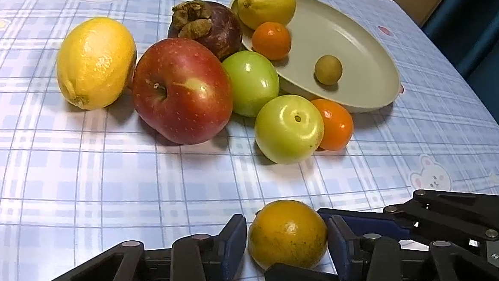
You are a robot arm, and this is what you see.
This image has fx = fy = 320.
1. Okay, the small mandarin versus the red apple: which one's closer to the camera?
The red apple.
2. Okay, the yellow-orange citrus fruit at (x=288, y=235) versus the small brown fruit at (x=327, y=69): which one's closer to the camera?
The yellow-orange citrus fruit.
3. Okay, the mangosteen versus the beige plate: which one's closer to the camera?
The mangosteen.
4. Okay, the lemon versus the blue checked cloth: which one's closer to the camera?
The blue checked cloth.
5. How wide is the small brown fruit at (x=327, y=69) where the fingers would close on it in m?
About 0.026m.
